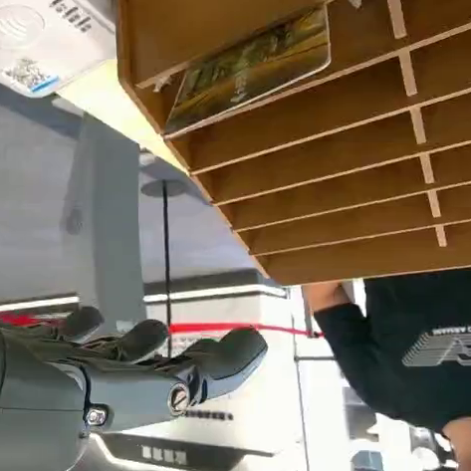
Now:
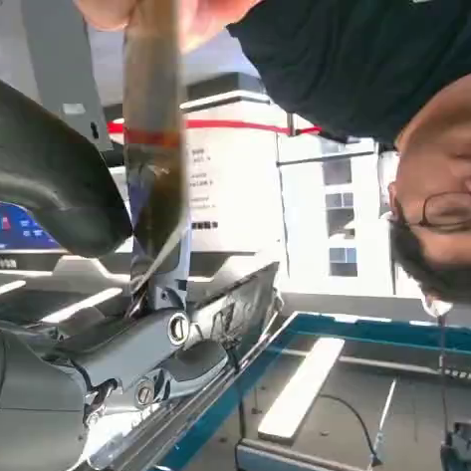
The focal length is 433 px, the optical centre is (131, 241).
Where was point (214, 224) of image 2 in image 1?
[229, 416]
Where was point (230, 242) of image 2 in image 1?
[246, 439]
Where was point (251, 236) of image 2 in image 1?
[269, 435]
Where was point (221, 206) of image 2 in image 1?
[237, 398]
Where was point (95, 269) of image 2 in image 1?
[98, 450]
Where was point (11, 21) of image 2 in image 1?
[82, 248]
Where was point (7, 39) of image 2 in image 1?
[75, 260]
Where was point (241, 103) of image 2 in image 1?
[260, 297]
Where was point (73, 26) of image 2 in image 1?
[132, 255]
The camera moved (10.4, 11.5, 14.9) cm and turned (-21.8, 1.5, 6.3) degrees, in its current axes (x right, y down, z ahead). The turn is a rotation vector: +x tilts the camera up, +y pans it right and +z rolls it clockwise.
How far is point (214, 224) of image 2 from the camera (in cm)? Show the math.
Match in image 1: (229, 416)
Lens distortion: small
Without the rotation = (229, 416) rotated by (21.8, -1.5, -6.3) degrees = (219, 232)
Disparity in y = 232 − 224 = 8 px, too small to triangulate
Depth ≈ 522.5 cm
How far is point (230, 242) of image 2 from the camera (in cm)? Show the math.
Match in image 1: (246, 439)
Lens distortion: small
Without the rotation = (246, 439) rotated by (21.8, -1.5, -6.3) degrees = (235, 250)
Disparity in y = 250 − 242 = 8 px, too small to triangulate
Depth ≈ 514.6 cm
